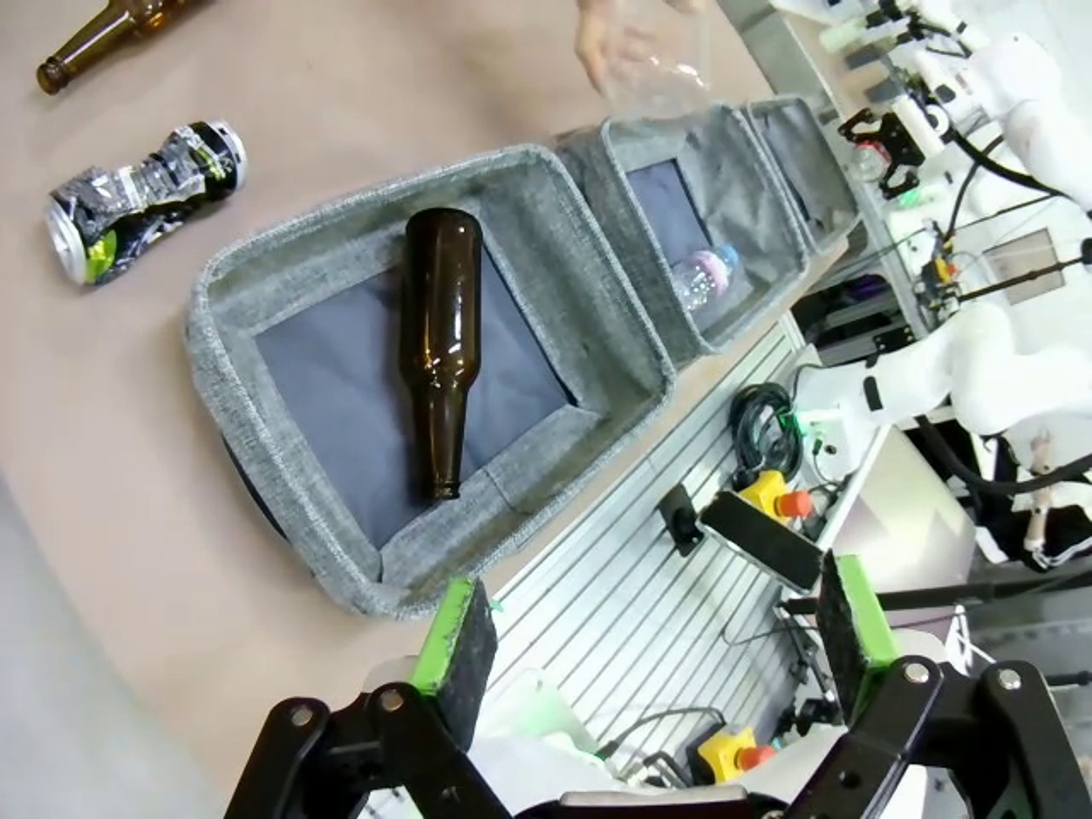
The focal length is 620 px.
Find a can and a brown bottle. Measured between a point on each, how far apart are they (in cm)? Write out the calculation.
Can: at (108, 214), depth: about 27.4 cm
Brown bottle: at (441, 277), depth: about 39.9 cm
Offset across the image: about 17.9 cm
Depth offset = 39.9 - 27.4 = 12.5 cm
Straight-line distance = sqrt(offset across the image^2 + depth offset^2) = sqrt(17.9^2 + 12.5^2) = 21.8 cm
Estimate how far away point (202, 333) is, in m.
0.268
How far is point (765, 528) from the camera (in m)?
0.711
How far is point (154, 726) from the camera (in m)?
0.275
